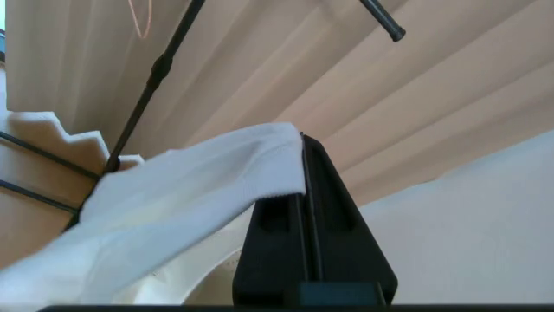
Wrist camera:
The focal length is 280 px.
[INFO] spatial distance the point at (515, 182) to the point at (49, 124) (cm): 177
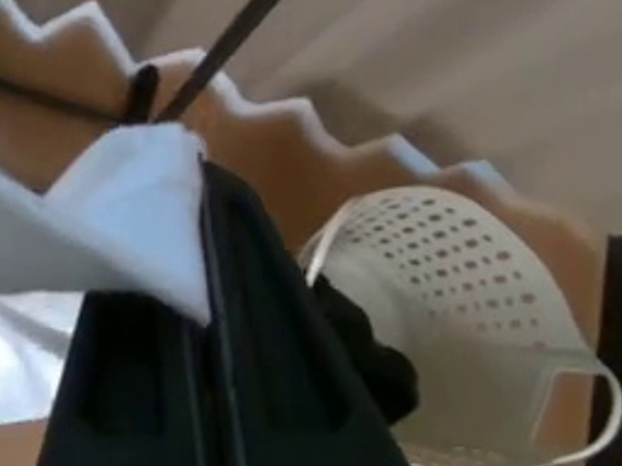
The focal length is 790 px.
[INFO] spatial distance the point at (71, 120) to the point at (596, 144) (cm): 86
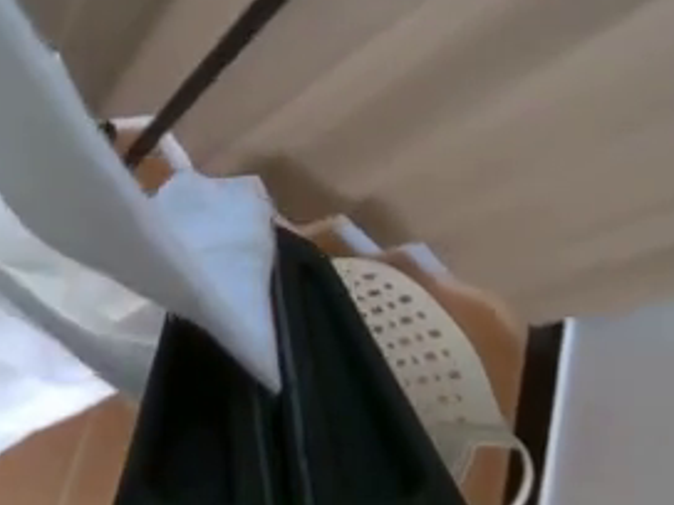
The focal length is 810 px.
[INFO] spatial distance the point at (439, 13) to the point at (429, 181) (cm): 39
